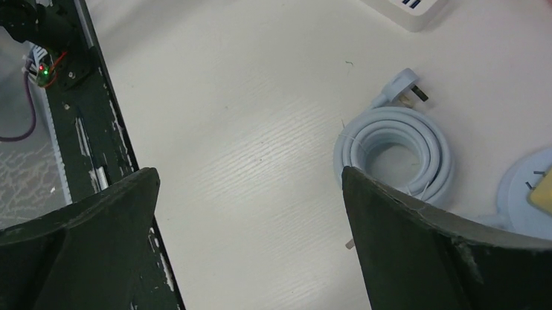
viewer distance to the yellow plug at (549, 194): 22.6 centimeters.
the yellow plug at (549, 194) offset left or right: Right 21.3 centimeters.
